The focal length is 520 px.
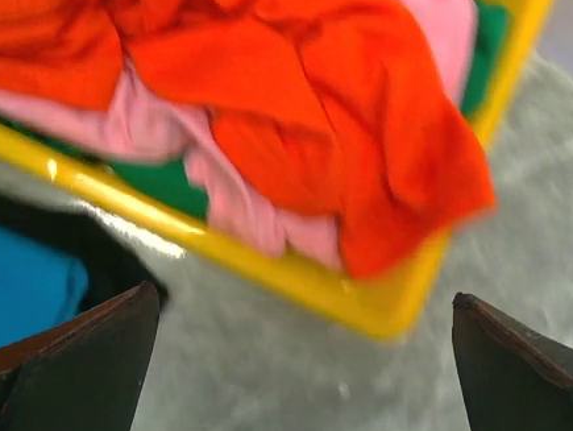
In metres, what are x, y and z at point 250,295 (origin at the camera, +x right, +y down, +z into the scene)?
(-0.021, 0.048, 0.309)

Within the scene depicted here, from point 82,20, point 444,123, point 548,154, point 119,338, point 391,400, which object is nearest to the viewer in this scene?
point 119,338

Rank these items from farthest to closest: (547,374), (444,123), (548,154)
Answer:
(548,154) → (444,123) → (547,374)

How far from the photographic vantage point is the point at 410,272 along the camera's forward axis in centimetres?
26.8

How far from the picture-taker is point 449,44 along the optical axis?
28.7cm

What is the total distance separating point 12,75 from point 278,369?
0.675 ft

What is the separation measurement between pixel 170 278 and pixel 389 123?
0.151 m

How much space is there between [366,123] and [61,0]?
0.153 m

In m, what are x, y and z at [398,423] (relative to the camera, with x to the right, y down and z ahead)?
(0.071, 0.132, 0.317)

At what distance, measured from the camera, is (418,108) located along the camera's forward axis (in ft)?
0.890

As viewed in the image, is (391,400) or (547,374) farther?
(391,400)

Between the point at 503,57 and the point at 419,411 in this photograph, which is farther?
the point at 419,411

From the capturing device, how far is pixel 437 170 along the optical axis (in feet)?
0.884

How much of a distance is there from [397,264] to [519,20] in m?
0.159

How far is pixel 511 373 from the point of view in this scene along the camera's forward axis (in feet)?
0.322

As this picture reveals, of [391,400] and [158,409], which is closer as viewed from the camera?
[158,409]

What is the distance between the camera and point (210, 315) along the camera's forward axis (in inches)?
11.96

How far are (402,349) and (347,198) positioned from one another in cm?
11.5

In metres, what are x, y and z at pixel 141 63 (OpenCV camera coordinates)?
(-0.071, -0.074, 0.262)

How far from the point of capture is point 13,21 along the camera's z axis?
236mm

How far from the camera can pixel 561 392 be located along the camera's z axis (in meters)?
0.077

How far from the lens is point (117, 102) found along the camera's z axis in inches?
10.41

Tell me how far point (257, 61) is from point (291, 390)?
189 mm
